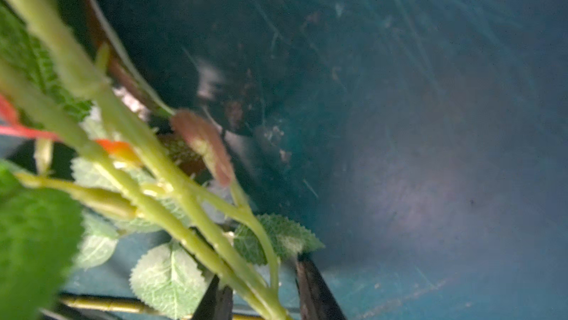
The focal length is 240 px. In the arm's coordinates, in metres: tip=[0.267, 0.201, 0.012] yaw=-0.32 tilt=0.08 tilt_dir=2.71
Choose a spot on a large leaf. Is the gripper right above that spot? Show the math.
Large leaf: at (167, 283)
Going straight down, the gripper lands at: (261, 282)
Offset right in the image: about -0.035 m
Offset up in the image: about 0.004 m
Image right, in the arm's axes = (cos(yaw), sin(yaw)) = (cos(-0.32), sin(-0.32)) = (0.949, -0.315)
Image up, in the arm's axes = (-sin(yaw), cos(yaw)) = (0.315, 0.949)
Move = offset right * image right + offset up * image up = -0.035 * (0.949, -0.315) + 0.004 * (0.315, 0.949) = (-0.032, 0.015) m
Target = tip + move = (0.267, 0.201) + (-0.032, 0.015) = (0.235, 0.216) m
Distance to move = sqrt((-0.032)^2 + 0.015^2) = 0.035 m
Lined up (within 0.02 m)? 0.035 >= 0.02, so no
